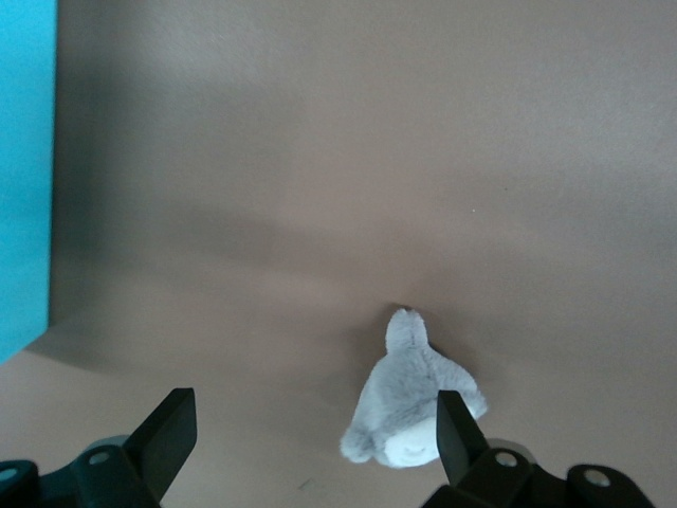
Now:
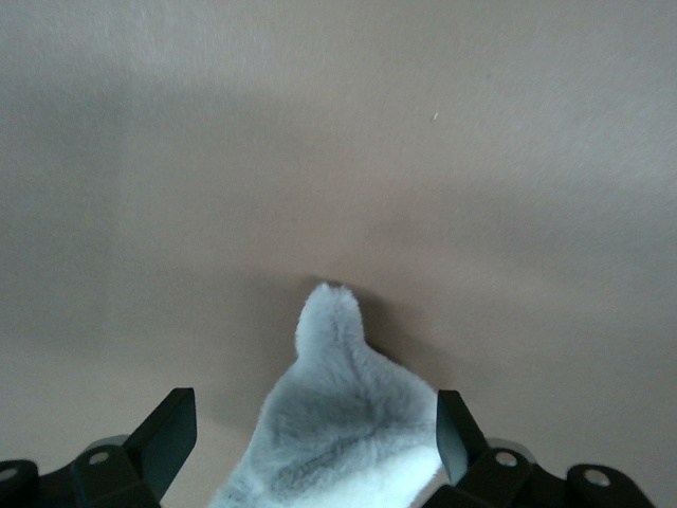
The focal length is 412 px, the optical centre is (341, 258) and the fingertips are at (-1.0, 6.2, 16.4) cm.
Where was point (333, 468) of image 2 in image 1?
[419, 415]
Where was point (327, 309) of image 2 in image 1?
[407, 325]
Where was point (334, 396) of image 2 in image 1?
[416, 376]
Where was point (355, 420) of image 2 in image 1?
[429, 390]
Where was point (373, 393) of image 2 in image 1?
[437, 375]
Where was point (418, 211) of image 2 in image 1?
[460, 264]
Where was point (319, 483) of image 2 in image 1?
[412, 422]
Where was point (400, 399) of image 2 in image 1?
[452, 379]
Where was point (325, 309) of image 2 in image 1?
[405, 325]
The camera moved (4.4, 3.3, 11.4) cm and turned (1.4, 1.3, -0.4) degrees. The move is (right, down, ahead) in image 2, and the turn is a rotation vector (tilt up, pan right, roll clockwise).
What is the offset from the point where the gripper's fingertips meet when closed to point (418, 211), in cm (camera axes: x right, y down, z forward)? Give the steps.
Same point in image 1: (460, 264)
Lens distortion: small
Without the rotation = (460, 264) rotated by (-1.4, -1.3, 0.4) degrees = (450, 275)
Disparity in y = 275 - 211 = 64 px
Pixels from centre = 275 - 258 = 17 px
Depth = (focal length · move down - pixels from centre · move ahead) / disparity = (412 · 3.3 - 17 · 11.4) / 64 = (1359.6 - 193.8) / 64 = 1165.8 / 64 = 18.2 cm
Right of the camera = (x - centre x) · depth / focal length = (418 - 341) · 18.2 / 412 = 3.4 cm
Down from the camera = (y - centre y) · depth / focal length = (211 - 258) · 18.2 / 412 = -2.1 cm
Offset = (right, down, depth) - fingertips = (3.4, -2.1, 18.2) - (-1.0, 6.2, 16.4) = (4.4, -8.3, 1.8) cm
Between the fingers? no
